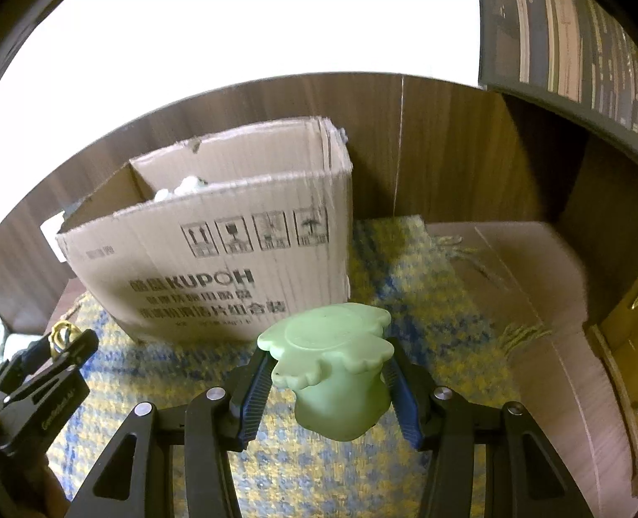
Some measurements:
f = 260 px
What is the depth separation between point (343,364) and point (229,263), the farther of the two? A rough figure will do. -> about 7 cm
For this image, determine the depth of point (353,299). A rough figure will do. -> about 25 cm
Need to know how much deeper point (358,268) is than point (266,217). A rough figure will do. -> about 15 cm
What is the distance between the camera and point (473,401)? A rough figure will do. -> about 15 cm
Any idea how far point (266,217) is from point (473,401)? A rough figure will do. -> about 20 cm
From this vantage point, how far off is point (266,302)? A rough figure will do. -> about 18 cm
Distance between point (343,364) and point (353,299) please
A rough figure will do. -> about 16 cm
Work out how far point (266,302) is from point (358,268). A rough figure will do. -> about 13 cm
